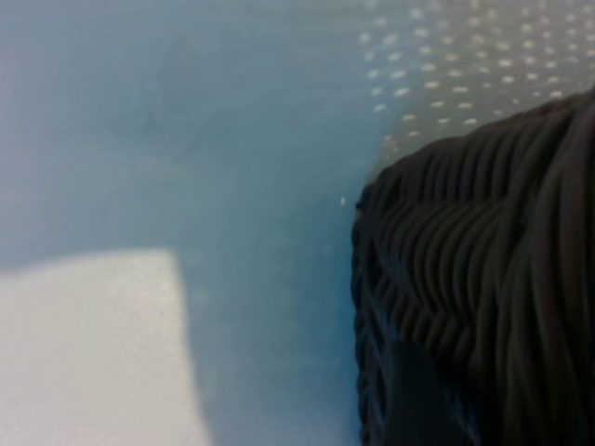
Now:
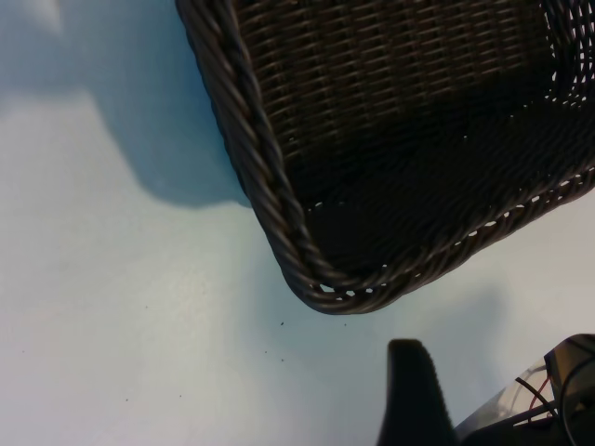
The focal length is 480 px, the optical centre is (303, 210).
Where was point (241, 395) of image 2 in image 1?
out of view
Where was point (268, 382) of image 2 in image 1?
out of view
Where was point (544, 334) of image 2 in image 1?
out of view
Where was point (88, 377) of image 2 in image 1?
out of view
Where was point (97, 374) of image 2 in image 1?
out of view
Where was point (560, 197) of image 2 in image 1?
out of view
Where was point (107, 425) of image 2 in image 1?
out of view
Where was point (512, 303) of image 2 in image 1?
out of view
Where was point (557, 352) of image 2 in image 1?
out of view
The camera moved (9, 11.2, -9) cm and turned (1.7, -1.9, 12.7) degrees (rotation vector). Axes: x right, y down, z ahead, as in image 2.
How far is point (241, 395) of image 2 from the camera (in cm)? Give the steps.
In image 1: out of view, so can't triangulate
Depth: about 26.7 cm
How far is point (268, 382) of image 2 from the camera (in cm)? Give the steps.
In image 1: out of view, so can't triangulate
Depth: about 27.4 cm
